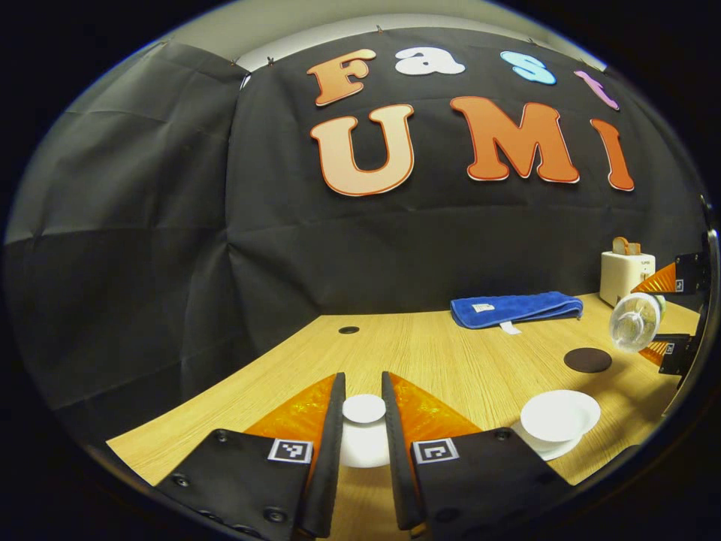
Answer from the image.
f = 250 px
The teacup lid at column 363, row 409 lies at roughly 4.1 in from the camera.
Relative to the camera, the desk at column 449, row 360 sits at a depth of 15.7 in.
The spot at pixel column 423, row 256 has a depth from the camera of 25.3 in.
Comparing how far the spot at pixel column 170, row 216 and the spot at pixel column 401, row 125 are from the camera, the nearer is the spot at pixel column 170, row 216.
